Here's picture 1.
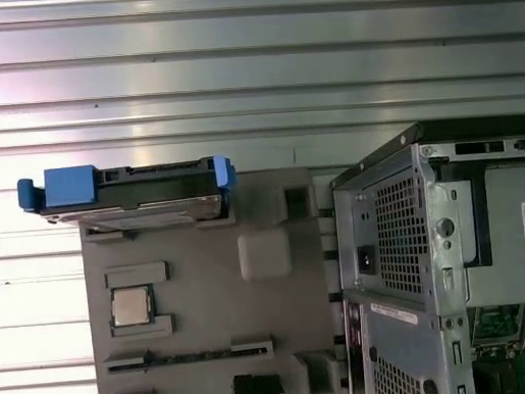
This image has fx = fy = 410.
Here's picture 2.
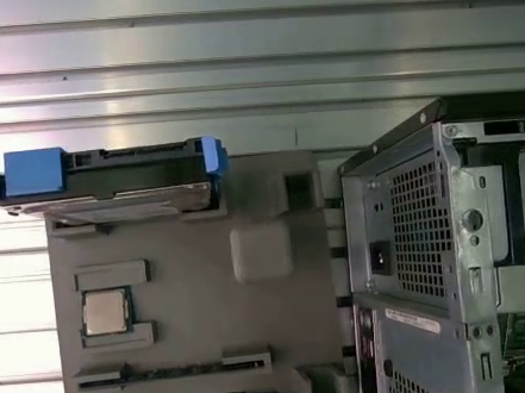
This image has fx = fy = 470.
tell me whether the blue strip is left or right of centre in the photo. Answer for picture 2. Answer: Left
